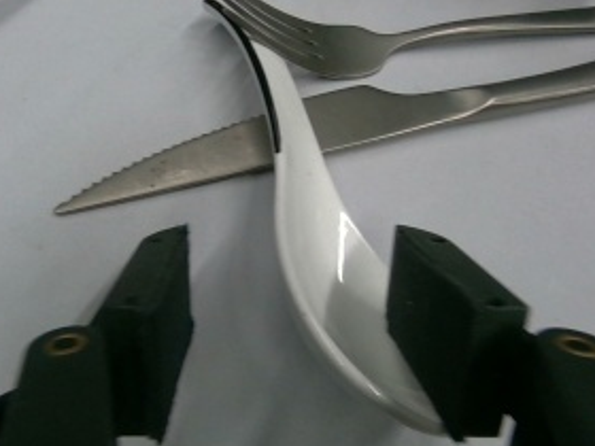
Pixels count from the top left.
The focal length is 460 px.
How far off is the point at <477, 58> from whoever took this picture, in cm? Approximately 16.4 centimeters.
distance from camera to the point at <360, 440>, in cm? 10.3 centimeters or so.
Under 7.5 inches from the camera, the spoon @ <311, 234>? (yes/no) yes
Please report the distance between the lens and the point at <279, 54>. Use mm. About 142 millimeters.
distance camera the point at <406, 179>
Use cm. Somewhere near 13.7 centimeters.
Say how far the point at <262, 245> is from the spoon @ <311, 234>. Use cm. About 2.0 centimeters, straight-line.
